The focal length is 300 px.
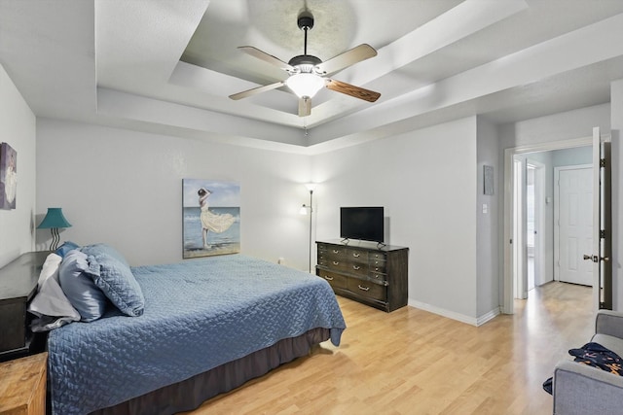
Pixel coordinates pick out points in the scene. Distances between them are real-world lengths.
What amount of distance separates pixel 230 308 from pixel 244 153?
10.3ft

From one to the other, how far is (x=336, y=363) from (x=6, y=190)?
2.82 meters

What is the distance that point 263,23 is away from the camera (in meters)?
2.54

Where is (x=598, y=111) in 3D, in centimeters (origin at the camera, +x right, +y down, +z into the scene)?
(290, -98, 305)

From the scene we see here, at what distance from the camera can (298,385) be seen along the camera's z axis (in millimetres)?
2311

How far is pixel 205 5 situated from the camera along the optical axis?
6.44ft

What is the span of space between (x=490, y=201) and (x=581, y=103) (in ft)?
4.23

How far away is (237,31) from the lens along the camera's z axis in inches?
104

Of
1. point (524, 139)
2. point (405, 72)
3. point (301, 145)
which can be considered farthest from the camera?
point (301, 145)

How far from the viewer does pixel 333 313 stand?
2.78 metres

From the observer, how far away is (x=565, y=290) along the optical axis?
189 inches

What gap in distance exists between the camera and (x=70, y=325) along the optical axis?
1.75m

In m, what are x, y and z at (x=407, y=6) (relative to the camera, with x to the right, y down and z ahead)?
(0.73, -1.54, 2.30)

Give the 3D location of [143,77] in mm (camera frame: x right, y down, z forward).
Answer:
(-1641, -1274, 2947)

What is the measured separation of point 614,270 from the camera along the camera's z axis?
2.61 m

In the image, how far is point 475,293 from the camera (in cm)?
344

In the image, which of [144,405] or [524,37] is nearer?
[144,405]

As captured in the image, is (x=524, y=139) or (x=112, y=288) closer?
(x=112, y=288)

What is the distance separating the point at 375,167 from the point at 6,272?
406 cm

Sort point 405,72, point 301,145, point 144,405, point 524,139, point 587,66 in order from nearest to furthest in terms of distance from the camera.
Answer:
point 144,405 → point 587,66 → point 405,72 → point 524,139 → point 301,145

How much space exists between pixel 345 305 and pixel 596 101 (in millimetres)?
3549

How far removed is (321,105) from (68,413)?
368 cm

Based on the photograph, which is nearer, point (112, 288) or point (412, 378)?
point (112, 288)
